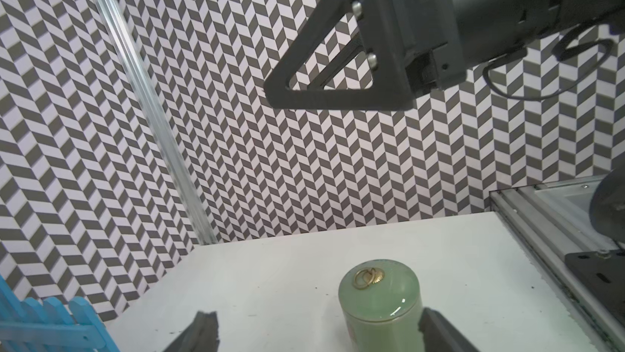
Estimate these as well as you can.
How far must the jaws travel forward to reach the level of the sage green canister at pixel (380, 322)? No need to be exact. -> Approx. 0.08 m.
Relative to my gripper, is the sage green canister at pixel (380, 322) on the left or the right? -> Right.
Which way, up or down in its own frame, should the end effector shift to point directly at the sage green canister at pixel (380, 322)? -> Down.
